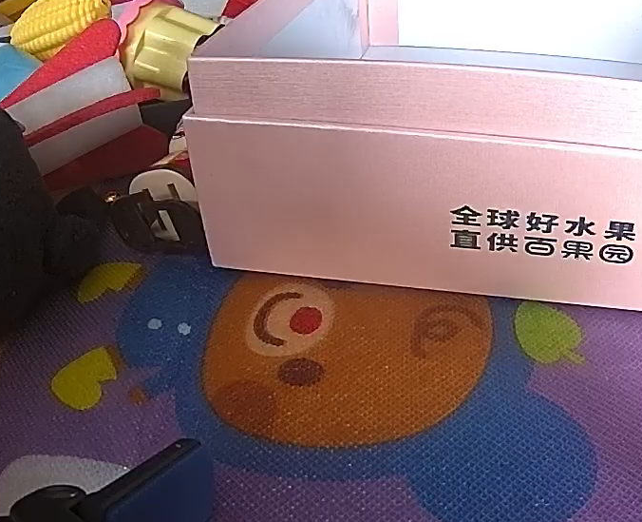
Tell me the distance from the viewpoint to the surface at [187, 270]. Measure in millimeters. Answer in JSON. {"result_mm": 222}
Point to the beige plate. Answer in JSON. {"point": null}
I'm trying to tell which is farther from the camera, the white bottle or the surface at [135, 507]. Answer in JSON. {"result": null}
